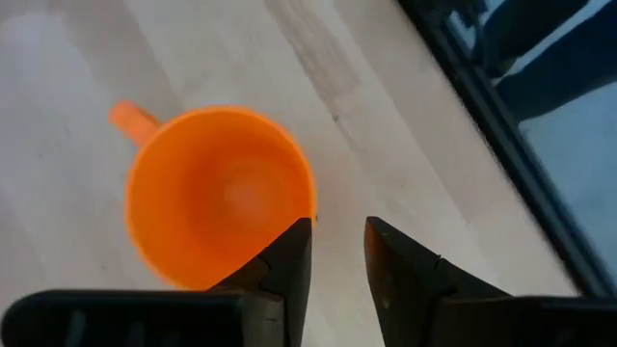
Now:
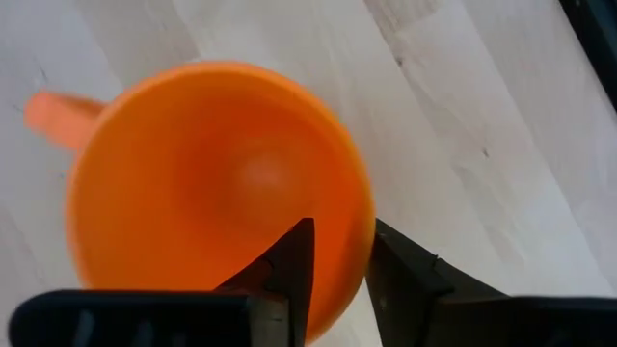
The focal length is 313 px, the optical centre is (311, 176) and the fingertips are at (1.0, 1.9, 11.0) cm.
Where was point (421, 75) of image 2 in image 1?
[352, 129]
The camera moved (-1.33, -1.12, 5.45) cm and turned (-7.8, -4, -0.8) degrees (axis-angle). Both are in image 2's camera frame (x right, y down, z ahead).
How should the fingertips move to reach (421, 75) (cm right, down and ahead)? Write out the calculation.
In image 1: (352, 129)
Lens distortion: small
With the camera's turn undone = (352, 129) rotated by (7.8, 4, 0.8) degrees = (377, 84)
Shift in x = 377 − 421 = -44 px
Pixels from centre = 377 − 311 = 66 px
Depth = (focal length × move right − pixels from centre × move ahead) / shift = (313 × (-1.33) − 66 × 5.45) / (-44) = (-416.29 − 359.7) / (-44) = -775.99 / (-44) = 17.6 cm
Right of the camera = (x − centre x) × depth / focal length = (421 − 311) × 17.6 / 313 = 6.2 cm
Down from the camera = (y − centre y) × depth / focal length = (75 − 176) × 17.6 / 313 = -5.7 cm
Offset = (right, down, depth) − fingertips = (6.2, -5.7, 17.6) − (1.0, 1.9, 11.0) = (5.2, -7.6, 6.6) cm
Between the fingers? no
